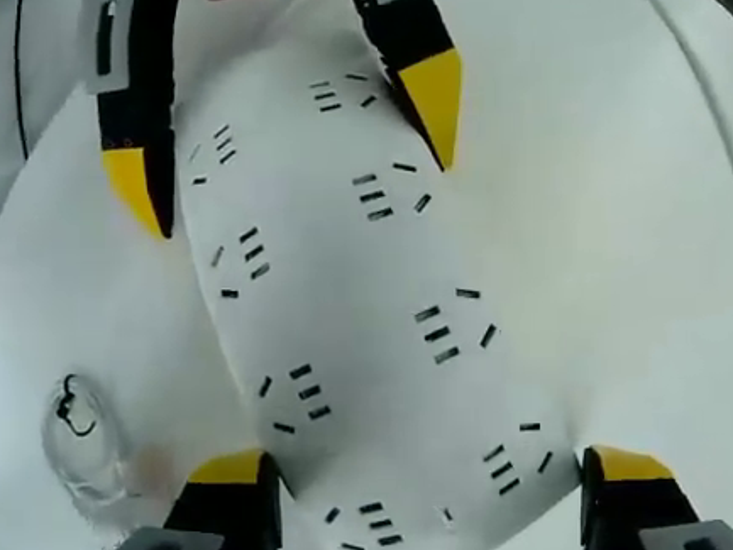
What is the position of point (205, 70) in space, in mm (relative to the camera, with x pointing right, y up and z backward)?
(-97, 117, -167)

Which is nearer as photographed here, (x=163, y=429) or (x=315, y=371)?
(x=315, y=371)

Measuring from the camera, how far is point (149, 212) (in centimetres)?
12.4

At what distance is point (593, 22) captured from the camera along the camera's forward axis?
0.151 metres

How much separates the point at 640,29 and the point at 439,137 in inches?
8.02

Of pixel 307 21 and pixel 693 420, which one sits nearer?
pixel 693 420

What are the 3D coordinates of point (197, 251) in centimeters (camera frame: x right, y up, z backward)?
(-6.0, 0.9, -11.6)

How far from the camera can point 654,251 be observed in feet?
0.399

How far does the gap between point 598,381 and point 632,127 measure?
12.9 centimetres

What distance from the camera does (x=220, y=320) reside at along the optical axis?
109 millimetres

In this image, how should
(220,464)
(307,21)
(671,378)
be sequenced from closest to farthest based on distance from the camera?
(220,464) < (671,378) < (307,21)

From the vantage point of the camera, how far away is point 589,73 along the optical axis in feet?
0.468

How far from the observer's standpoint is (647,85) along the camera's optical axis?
0.139 m

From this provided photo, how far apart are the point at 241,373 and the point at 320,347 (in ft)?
0.092

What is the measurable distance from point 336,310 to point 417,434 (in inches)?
1.66

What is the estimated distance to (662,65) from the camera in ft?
0.465

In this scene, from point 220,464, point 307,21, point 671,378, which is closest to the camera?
point 220,464

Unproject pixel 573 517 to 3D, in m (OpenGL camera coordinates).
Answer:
(0.081, -0.100, -0.104)

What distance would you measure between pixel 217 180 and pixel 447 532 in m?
0.139

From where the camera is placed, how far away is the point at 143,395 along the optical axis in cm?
13.4

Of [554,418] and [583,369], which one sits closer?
[554,418]

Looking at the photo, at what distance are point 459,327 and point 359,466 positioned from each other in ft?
0.167

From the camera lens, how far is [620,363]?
0.115 m
